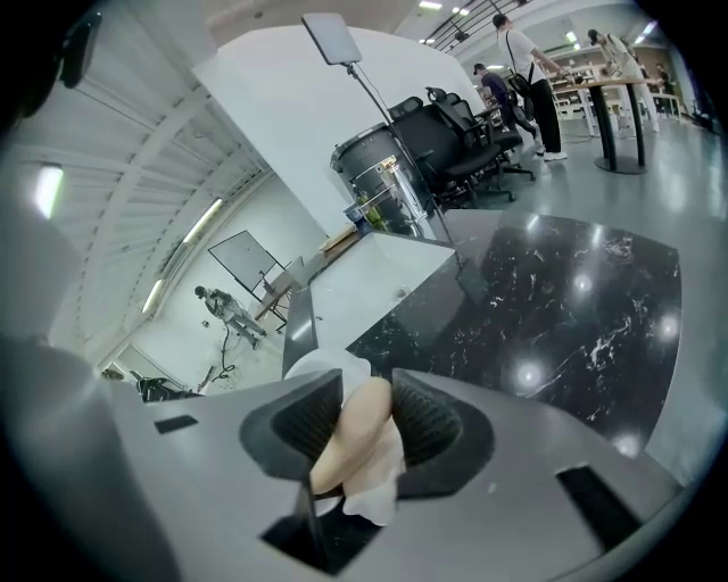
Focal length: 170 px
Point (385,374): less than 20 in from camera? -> Yes
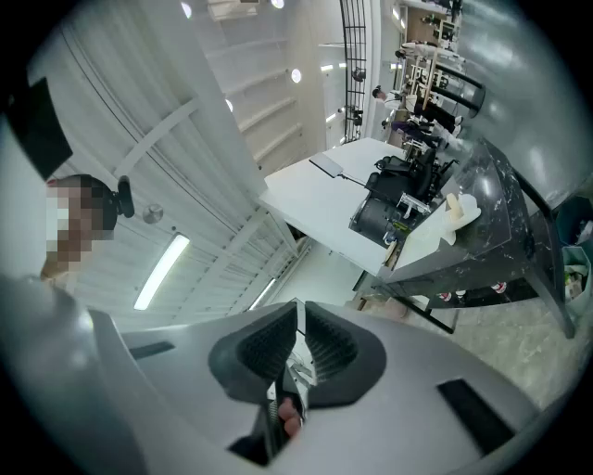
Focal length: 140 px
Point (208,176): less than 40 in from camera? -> No
